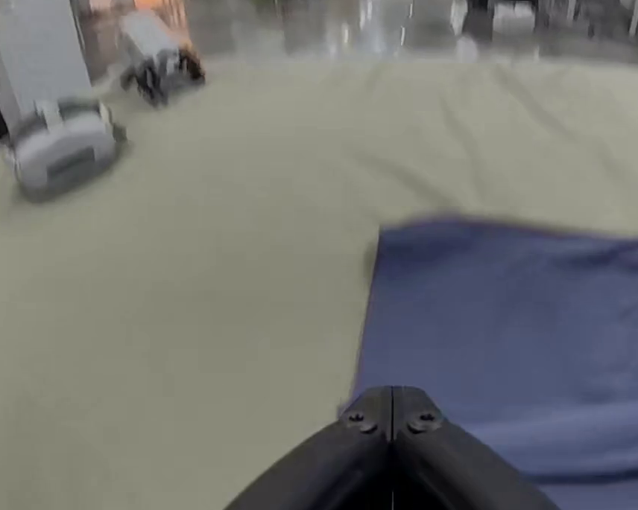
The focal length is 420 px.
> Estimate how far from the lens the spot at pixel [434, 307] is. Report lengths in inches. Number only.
12.8
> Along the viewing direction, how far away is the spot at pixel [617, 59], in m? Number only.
2.201
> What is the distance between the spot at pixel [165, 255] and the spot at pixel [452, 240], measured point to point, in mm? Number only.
281
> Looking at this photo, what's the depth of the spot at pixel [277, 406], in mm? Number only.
281
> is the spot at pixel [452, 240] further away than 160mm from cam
Yes
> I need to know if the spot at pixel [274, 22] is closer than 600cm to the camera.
Yes
